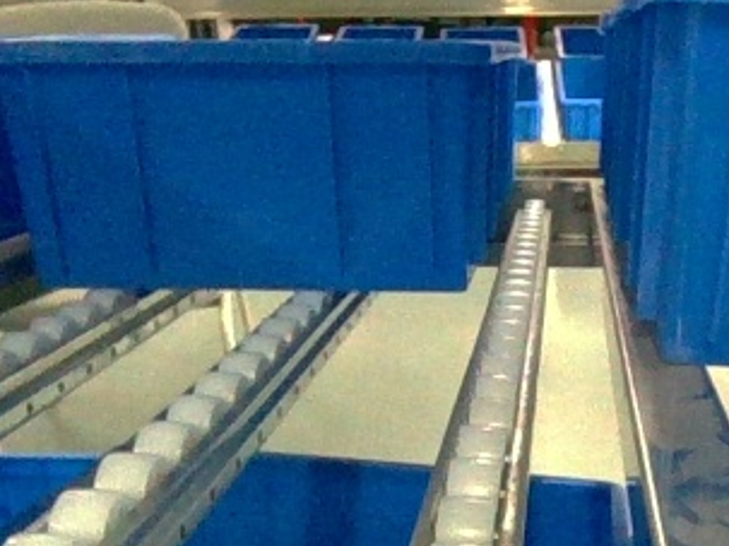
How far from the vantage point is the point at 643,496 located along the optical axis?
13.49 inches

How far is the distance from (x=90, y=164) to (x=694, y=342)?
1.466ft

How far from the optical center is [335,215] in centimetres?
69.7

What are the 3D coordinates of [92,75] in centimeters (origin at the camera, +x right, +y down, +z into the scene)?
(-17.2, -12.5, 69.4)

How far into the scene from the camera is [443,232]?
2.276 feet

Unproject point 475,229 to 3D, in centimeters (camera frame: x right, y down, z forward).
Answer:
(8.1, -3.2, 72.2)

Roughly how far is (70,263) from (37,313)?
0.063 m

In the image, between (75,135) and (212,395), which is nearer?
(212,395)

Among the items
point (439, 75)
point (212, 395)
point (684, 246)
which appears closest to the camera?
point (684, 246)

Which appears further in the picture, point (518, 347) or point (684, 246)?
point (518, 347)

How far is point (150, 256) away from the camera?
726mm

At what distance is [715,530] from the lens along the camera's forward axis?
1.002 feet

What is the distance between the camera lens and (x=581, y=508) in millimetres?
795

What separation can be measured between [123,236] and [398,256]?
19.0 cm

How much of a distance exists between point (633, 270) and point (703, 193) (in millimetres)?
86

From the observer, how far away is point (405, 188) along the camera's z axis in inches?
27.08

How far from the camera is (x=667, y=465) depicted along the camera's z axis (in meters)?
0.349

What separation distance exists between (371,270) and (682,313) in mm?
310

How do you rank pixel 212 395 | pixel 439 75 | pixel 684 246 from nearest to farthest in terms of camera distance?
pixel 684 246
pixel 212 395
pixel 439 75

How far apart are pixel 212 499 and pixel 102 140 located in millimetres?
317

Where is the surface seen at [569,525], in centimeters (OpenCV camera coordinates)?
(17.2, 21.6, 80.1)

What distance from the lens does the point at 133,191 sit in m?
0.712

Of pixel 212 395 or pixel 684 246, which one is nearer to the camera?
pixel 684 246
